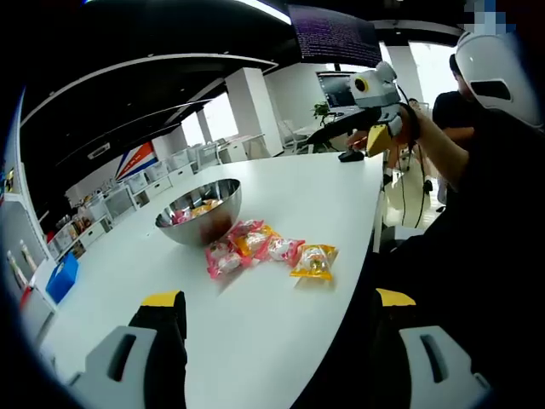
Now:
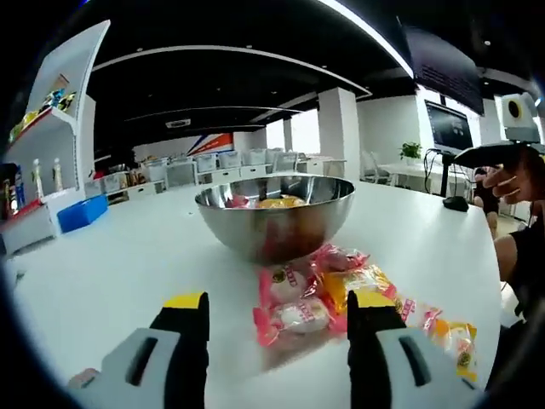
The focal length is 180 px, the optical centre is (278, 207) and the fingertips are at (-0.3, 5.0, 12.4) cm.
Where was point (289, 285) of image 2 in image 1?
[219, 250]
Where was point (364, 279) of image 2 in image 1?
[255, 235]
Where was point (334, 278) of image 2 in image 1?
[242, 239]
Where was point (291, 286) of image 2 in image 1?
[220, 250]
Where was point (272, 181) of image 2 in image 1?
[194, 194]
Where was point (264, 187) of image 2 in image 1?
[190, 199]
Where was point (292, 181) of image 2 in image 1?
[206, 190]
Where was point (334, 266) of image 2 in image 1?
[241, 233]
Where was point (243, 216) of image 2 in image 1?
[185, 225]
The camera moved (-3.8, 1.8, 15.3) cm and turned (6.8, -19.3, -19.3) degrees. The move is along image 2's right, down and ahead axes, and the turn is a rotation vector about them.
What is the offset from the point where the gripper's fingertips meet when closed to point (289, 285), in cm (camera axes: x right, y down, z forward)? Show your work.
Match in image 1: (219, 250)
Lens distortion: too large to triangulate
Estimated depth: about 14.9 cm
Right of the camera: about 1.0 cm
Down from the camera: about 6.9 cm
Offset = (right, down, depth) - fingertips = (1.0, 6.9, 14.9) - (-0.3, 5.0, 12.4) = (1.3, 1.9, 2.5) cm
Between the fingers? no
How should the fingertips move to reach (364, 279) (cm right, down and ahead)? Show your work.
Match in image 1: (255, 235)
Lens distortion: too large to triangulate
Estimated depth: about 14.5 cm
Right of the camera: about 7.9 cm
Down from the camera: about 6.7 cm
Offset = (right, down, depth) - fingertips = (7.9, 6.7, 14.5) - (-0.3, 5.0, 12.4) = (8.2, 1.7, 2.1) cm
Between the fingers? no
